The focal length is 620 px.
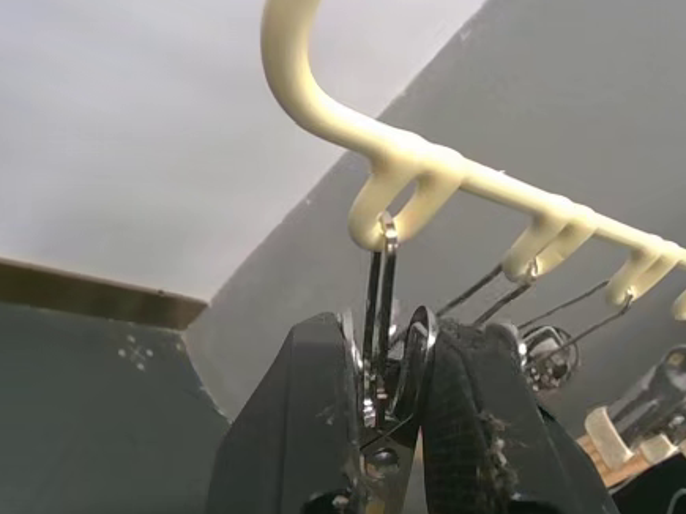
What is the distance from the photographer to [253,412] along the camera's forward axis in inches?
2.85

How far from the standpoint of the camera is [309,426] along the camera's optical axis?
67mm

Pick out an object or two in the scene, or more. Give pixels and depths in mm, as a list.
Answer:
- clip (384,393): 93 mm

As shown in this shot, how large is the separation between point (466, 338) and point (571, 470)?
0.026 metres

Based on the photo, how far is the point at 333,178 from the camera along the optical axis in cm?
101.7

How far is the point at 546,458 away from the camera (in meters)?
0.066

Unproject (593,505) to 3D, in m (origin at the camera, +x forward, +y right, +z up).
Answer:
(0.063, 0.026, -0.026)

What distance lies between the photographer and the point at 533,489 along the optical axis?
6.2 centimetres

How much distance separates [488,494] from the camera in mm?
64

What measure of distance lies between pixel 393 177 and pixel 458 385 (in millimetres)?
33

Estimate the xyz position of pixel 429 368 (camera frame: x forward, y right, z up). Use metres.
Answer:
(0.089, 0.013, -0.016)

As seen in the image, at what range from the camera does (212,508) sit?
0.206 feet

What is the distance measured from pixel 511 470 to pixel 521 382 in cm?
1.6

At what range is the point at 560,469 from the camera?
0.065m
